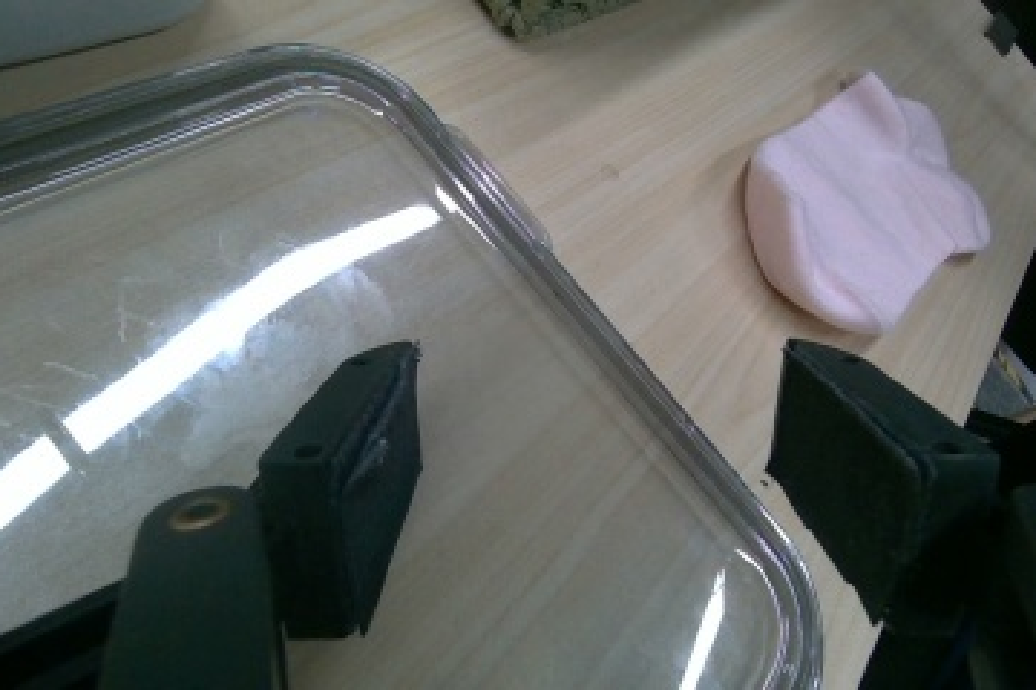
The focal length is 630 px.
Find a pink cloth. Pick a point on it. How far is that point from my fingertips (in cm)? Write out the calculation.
Where the fingertips would meet: at (592, 386), depth ≈ 11.4 cm
Pink cloth: at (861, 211), depth ≈ 24.1 cm
Ahead = object depth - fingertip depth = 24.1 - 11.4 = 12.7 cm
Right of the fingertips ≈ 11.5 cm
Down from the fingertips ≈ -5.9 cm
Distance = sqrt(ahead^2 + right^2 + down^2) = sqrt(12.7^2 + 11.5^2 + (-5.9)^2) = 18.1 cm
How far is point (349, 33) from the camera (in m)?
0.165
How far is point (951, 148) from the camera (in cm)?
31.1
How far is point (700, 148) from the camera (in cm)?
21.7
